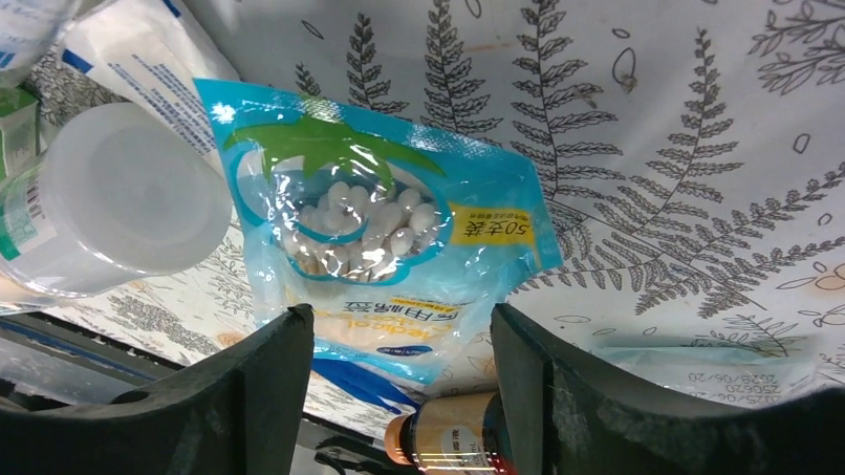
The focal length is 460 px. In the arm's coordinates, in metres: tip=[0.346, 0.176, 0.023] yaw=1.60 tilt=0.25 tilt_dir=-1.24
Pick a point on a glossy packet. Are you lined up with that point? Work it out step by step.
Glossy packet: at (392, 212)
Going straight down, the gripper lands at: (402, 312)
Error right in the image ≈ -0.003 m
Error up in the image ≈ 0.046 m
Image right, in the arm's axes = (cos(yaw), sin(yaw)) = (cos(1.60), sin(1.60)) = (-0.029, 1.000)
Image up, in the arm's axes = (-sin(yaw), cos(yaw)) = (-1.000, -0.029)
Move = error right × image right + error up × image up = -0.003 × (-0.029, 1.000) + 0.046 × (-1.000, -0.029) = (-0.046, -0.004) m
Goal = tip + move = (0.346, 0.176) + (-0.046, -0.004) = (0.300, 0.172) m
Distance to move = √((-0.046)² + (-0.004)²) = 0.046 m
Lined up (within 0.02 m)? 0.046 ≥ 0.02, so no
